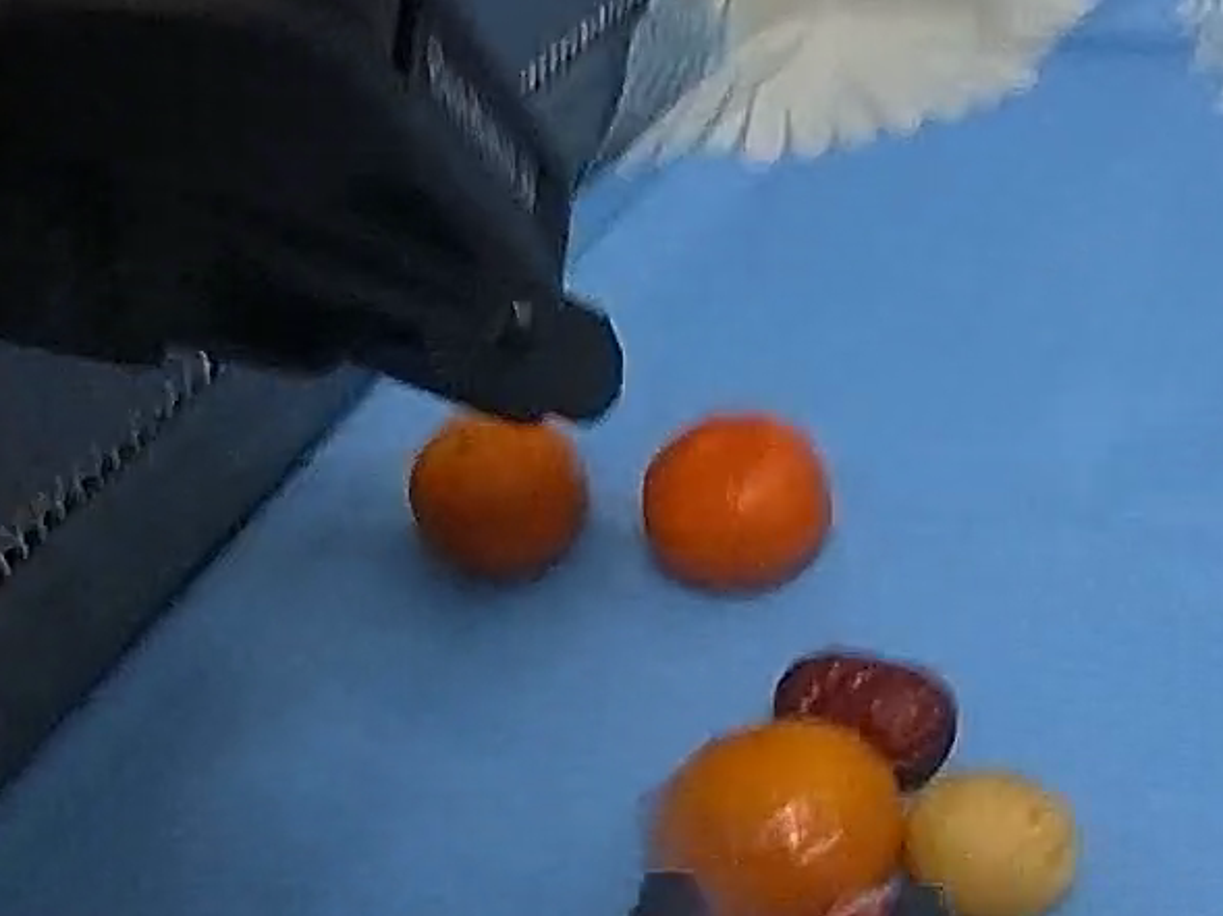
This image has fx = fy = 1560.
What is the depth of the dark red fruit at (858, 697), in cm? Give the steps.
Actual size ≈ 3.3 cm
Opposite edges: (796, 663), (952, 749)
Size in the image = √((952 - 796)² + (749 - 663)²) = 178 px
Distance from the camera = focal length × actual size / size in the image = 1560 × 3.3 / 178 = 28.9 cm
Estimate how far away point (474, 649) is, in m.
0.320
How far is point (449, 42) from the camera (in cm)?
14.9
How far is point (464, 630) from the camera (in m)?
0.325
